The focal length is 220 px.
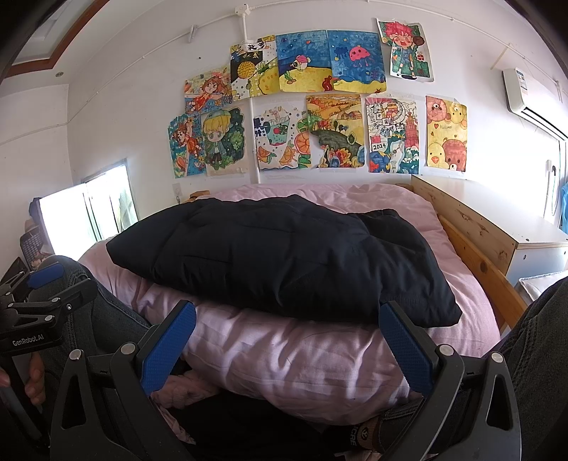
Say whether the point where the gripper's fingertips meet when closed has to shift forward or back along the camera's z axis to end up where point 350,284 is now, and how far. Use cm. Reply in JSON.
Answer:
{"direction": "forward", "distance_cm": 10.3}

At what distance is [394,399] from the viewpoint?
0.676 ft

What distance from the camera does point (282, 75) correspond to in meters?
0.82

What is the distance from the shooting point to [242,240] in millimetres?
268

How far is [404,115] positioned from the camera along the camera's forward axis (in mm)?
795

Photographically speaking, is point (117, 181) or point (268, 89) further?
point (117, 181)

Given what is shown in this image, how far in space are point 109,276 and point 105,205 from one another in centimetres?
171.4

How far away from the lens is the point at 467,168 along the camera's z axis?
2.618ft

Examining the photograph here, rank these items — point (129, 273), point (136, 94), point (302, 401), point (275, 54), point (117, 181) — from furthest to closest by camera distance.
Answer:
point (117, 181), point (136, 94), point (275, 54), point (129, 273), point (302, 401)

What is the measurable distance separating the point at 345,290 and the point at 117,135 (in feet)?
5.89

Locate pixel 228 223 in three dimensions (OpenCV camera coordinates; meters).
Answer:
(-0.078, -0.021, 0.300)

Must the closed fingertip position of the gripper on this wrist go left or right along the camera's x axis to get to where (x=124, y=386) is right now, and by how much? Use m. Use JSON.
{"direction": "left", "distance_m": 0.051}

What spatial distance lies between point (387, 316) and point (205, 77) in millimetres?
1292

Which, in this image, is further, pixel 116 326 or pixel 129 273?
pixel 129 273

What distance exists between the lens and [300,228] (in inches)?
11.44

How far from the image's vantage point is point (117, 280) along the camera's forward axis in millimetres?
341

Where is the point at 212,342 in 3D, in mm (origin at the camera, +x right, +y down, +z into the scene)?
(-103, 147, 274)

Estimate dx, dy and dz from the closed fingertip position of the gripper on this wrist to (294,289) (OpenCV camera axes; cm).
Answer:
(0.9, 2.0, 11.2)

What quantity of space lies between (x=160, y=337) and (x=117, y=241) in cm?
32.3

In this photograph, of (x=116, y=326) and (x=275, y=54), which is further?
(x=275, y=54)

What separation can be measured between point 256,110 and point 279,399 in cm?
109.8

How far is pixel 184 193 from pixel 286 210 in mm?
1094

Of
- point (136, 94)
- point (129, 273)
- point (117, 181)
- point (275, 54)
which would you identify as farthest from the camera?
point (117, 181)

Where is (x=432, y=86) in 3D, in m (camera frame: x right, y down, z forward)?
(0.700, -0.725, 0.680)

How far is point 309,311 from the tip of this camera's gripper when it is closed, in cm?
12.8

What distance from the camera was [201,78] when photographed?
2.936ft

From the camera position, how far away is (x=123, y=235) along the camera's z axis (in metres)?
0.30
